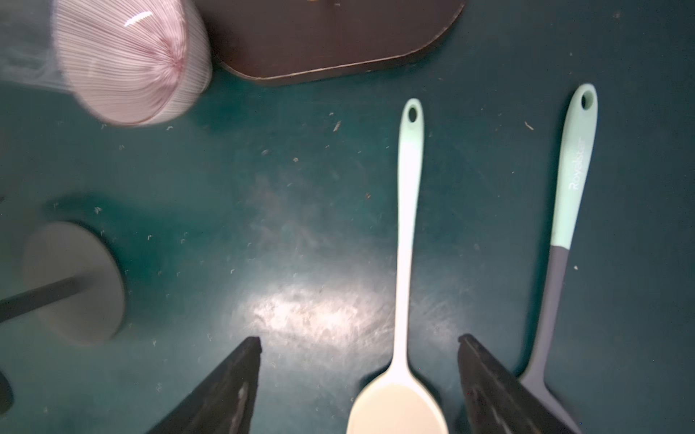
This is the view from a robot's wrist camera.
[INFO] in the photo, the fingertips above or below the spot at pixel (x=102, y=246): below
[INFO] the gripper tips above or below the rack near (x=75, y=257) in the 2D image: below
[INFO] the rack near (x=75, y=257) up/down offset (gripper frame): down 8.1 centimeters
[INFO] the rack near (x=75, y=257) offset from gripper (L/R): left 32.4 centimeters
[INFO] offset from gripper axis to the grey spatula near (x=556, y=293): right 15.6 centimeters; down 5.2 centimeters
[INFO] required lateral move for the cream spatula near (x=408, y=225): right
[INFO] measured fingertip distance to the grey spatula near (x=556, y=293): 18.5 centimeters
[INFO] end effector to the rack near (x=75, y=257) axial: 16.3 centimeters
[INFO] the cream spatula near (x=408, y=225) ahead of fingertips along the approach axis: 11.7 centimeters
